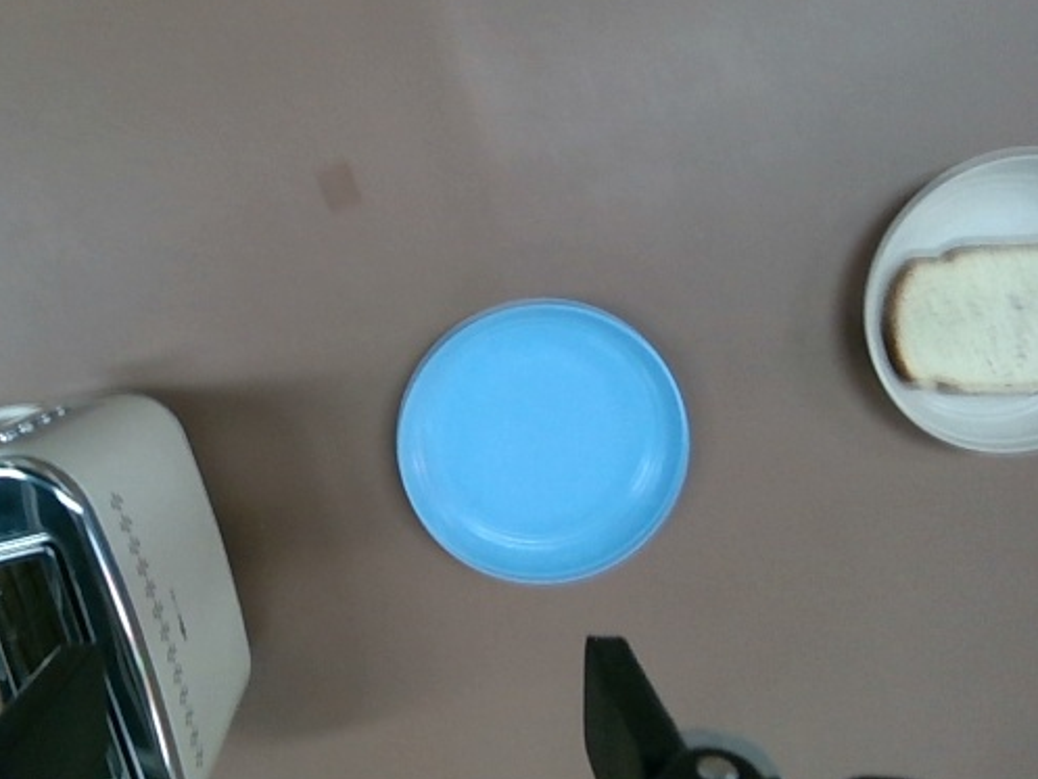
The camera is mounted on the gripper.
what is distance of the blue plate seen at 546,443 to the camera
Approximately 56.9 cm

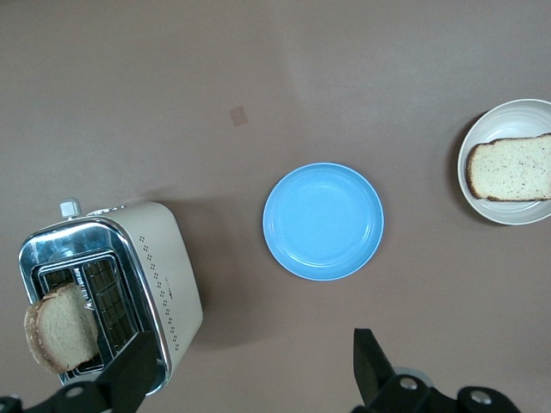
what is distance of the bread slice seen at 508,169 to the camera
Approximately 53.2 cm

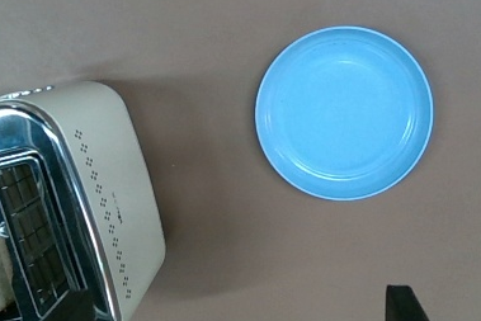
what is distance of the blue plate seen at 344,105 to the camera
Approximately 56.3 cm

